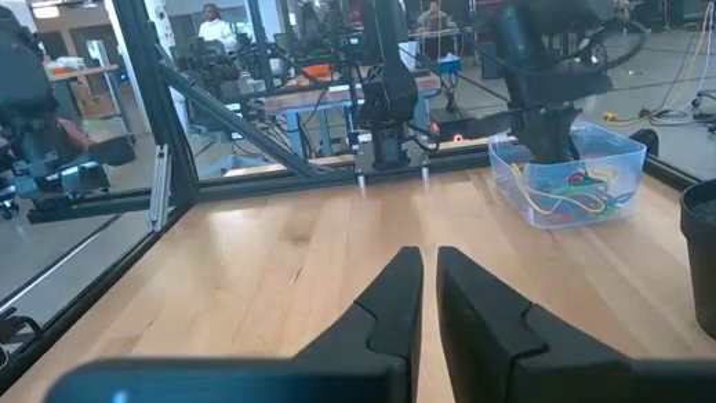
> How far is point (84, 251) from me, looking through this camera, in millimetres?
669 mm
> Is point (580, 298) farther from the camera than point (519, 240)? Yes or no?
no
> How far back from the lens is point (391, 53), in millimetres?
693 mm
> nearer the camera? point (335, 265) or point (693, 221)
point (693, 221)
> What depth does the camera see point (673, 330) at, in millimetres?
328 mm
> If you stretched a string from point (580, 298) straight to point (84, 251), how long would it be, in millimetres?
656 mm
> Estimate the true distance between point (391, 53) and point (335, 265). (Unit: millimetres)
361 mm
